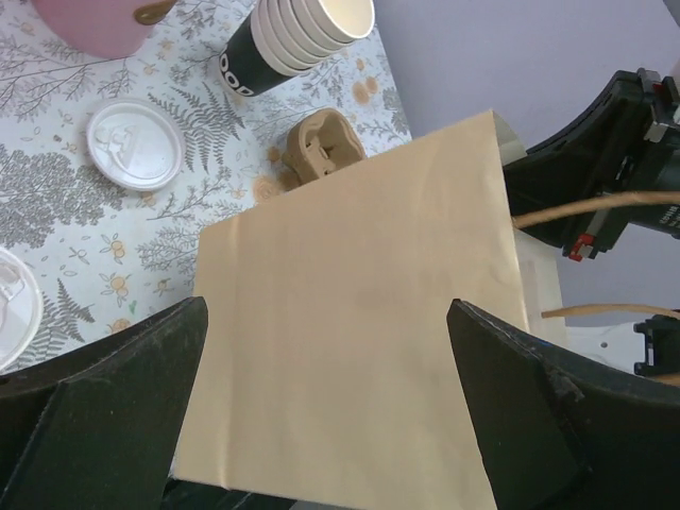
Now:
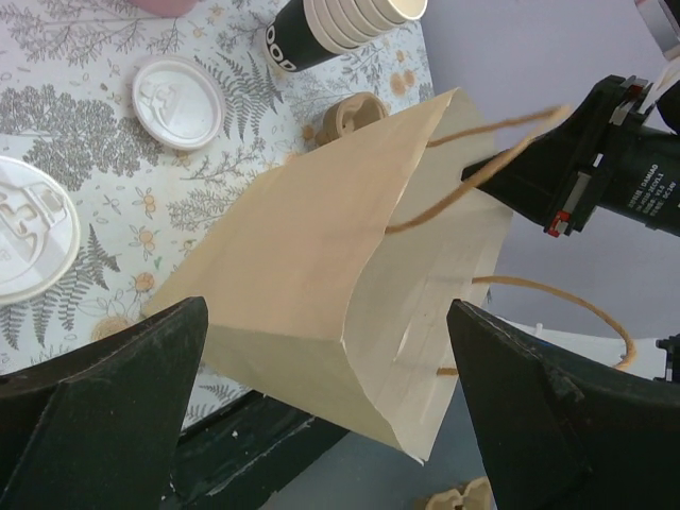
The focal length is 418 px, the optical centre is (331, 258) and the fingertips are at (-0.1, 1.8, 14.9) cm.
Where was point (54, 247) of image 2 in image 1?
[15, 319]
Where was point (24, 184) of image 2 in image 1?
out of view
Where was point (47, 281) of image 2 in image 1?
[13, 353]
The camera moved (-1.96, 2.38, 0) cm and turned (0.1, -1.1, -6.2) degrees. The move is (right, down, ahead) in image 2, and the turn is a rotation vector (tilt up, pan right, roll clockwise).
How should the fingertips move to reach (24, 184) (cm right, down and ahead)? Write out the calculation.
In image 1: out of view, so can't triangulate
Depth ≈ 24.2 cm
Right of the camera ≈ -18.0 cm
Down from the camera ≈ -4.4 cm
Offset = (right, down, depth) - fingertips = (-18.0, -4.4, 24.2) - (-0.1, 1.8, 14.9) = (-17.9, -6.2, 9.3) cm
Between the fingers? no
